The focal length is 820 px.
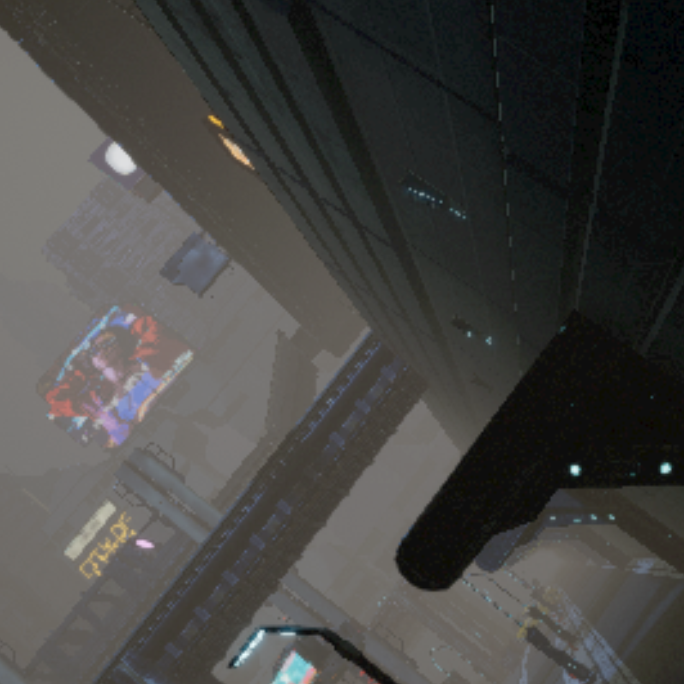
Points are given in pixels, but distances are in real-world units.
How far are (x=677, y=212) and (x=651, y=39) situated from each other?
5.64ft

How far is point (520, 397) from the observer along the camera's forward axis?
9236 millimetres

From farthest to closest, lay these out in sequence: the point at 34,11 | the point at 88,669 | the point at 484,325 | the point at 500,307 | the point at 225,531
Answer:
the point at 88,669 → the point at 225,531 → the point at 34,11 → the point at 484,325 → the point at 500,307

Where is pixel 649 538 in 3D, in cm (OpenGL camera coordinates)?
(781, -500, -1973)

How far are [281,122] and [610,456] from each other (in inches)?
245

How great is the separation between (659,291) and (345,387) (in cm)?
1993

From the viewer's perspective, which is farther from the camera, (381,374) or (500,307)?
(381,374)

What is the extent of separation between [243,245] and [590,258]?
114 ft

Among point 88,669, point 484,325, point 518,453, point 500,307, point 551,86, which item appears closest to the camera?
point 551,86

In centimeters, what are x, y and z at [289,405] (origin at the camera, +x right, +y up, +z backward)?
(-296, -403, -5409)

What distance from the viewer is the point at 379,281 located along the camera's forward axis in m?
17.3

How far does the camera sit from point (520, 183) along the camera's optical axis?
24.0ft

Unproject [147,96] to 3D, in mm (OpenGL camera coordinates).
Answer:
(-6279, 8346, -30039)

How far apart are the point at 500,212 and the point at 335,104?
7.16 feet

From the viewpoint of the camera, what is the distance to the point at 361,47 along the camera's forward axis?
7892mm

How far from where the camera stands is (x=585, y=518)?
2023cm

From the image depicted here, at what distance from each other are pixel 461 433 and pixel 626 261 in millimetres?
32518

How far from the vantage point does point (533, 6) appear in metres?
4.83

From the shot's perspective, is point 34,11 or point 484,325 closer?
point 484,325

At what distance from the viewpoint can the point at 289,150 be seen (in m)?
12.9

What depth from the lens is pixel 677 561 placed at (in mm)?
19430

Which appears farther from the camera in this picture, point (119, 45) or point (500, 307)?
point (119, 45)

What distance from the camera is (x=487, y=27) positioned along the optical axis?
19.3ft
